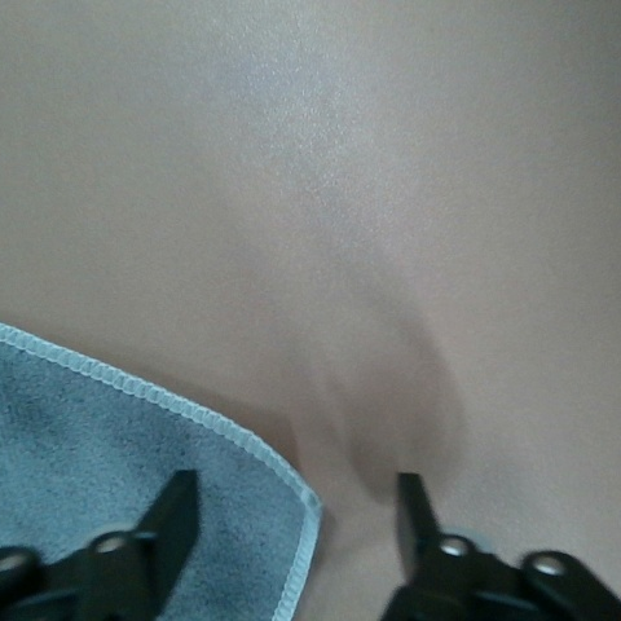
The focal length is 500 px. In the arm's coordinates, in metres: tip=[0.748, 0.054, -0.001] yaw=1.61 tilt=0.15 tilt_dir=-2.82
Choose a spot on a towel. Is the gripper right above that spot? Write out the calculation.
Towel: pixel (48, 445)
Going straight down, the gripper lands at: (301, 494)
Gap right in the picture: about -0.081 m
Gap up in the picture: about 0.017 m
Picture right, in the arm's axes = (cos(yaw), sin(yaw)) = (cos(1.61), sin(1.61)) = (-0.039, 0.999)
Picture up, in the arm's axes = (-sin(yaw), cos(yaw)) = (-0.999, -0.039)
Move = gap right * picture right + gap up * picture up = -0.081 * (-0.039, 0.999) + 0.017 * (-0.999, -0.039) = (-0.014, -0.082) m
New position = tip + move = (0.748, 0.054) + (-0.014, -0.082) = (0.734, -0.028) m
Distance to move = sqrt((-0.014)^2 + (-0.082)^2) = 0.083 m
Lined up (within 0.02 m)? 0.083 >= 0.02, so no
